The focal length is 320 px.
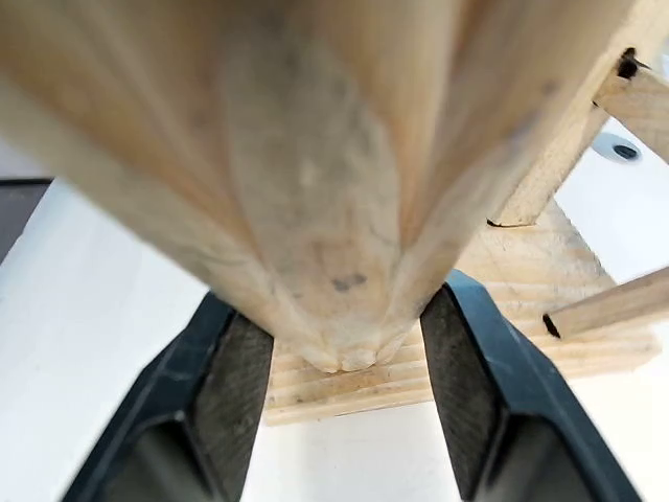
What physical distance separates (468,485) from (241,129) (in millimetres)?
78

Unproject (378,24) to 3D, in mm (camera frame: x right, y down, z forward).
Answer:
(4, -24, 32)

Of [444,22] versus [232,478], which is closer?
[444,22]

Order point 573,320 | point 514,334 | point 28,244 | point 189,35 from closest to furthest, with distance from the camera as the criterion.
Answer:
point 189,35
point 514,334
point 573,320
point 28,244

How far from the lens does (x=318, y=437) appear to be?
5.81 inches

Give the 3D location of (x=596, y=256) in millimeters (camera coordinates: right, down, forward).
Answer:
(172, -4, 213)

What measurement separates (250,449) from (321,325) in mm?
33

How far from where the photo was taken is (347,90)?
1.46 inches

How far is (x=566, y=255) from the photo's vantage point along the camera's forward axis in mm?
208

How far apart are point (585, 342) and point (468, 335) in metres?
0.152

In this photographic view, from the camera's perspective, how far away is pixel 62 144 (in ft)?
0.136

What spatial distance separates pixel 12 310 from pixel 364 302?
0.849 ft

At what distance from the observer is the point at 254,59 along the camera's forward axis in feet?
0.112

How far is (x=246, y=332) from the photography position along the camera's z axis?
68 millimetres

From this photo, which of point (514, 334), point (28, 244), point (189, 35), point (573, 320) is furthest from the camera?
point (28, 244)

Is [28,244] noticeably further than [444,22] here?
Yes

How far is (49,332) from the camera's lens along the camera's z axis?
195 millimetres

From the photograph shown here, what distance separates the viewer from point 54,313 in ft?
0.664

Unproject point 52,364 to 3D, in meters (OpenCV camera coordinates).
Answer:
(-0.167, 0.059, 0.183)

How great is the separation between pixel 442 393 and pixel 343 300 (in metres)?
0.034

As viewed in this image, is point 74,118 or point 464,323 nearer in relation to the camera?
point 74,118

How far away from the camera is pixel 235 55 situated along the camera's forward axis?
0.111 feet

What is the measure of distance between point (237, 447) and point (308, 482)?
0.318 ft
